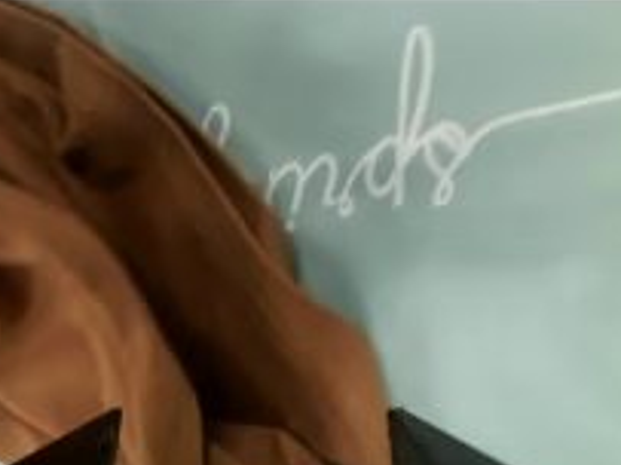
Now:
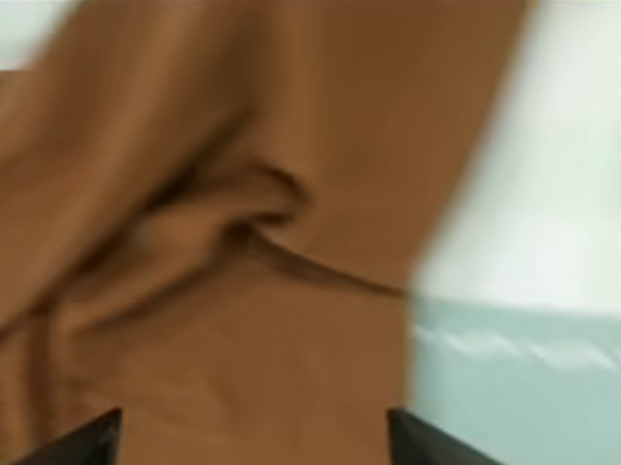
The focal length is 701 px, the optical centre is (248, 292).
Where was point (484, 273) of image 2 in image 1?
out of view
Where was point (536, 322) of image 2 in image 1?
out of view
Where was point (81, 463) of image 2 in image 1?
on the gripper
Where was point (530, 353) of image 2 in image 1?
out of view
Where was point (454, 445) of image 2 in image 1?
on the gripper
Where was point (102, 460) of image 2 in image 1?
on the gripper
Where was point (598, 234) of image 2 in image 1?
out of view
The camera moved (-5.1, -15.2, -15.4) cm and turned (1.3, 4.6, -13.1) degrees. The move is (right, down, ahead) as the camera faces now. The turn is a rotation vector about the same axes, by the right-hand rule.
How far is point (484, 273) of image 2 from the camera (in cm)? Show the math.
Match in image 1: out of view, so can't triangulate
Depth ≈ 30.1 cm
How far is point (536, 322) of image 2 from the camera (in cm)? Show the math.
Match in image 1: out of view, so can't triangulate
Depth ≈ 29.3 cm
